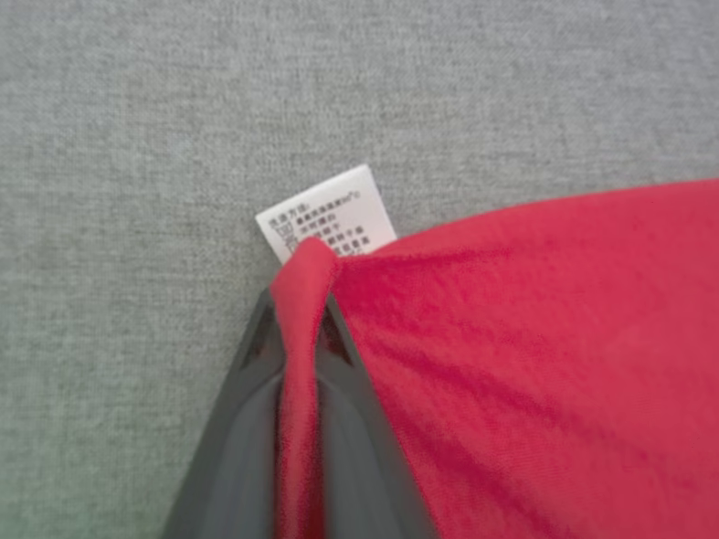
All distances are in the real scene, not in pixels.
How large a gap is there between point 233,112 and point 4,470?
0.085m

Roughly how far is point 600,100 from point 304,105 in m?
0.073

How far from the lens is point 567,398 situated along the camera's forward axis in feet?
0.311

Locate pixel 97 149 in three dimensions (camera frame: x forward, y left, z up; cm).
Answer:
(8.8, 5.5, 2.6)

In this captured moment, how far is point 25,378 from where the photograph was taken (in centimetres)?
7.8

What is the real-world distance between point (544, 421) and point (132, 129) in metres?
0.104

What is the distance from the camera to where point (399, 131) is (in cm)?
10.3

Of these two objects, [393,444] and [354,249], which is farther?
[354,249]

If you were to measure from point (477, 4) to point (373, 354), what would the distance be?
9.2 cm

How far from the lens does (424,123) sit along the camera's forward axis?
0.343 feet

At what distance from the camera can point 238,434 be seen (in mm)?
66

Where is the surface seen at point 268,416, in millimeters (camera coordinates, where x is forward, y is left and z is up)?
(70, 14, -23)

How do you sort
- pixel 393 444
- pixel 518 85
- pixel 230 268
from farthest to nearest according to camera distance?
pixel 518 85
pixel 230 268
pixel 393 444

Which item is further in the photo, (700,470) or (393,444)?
(700,470)

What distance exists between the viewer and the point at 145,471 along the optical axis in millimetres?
80

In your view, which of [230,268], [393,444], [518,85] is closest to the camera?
[393,444]

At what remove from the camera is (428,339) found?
93mm

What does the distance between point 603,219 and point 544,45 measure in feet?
0.154

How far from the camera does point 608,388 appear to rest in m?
0.097

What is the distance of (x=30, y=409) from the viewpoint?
0.254 ft

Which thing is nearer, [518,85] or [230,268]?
[230,268]

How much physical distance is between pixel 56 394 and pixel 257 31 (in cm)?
8.9

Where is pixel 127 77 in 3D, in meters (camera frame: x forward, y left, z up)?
(0.093, 0.051, 0.043)
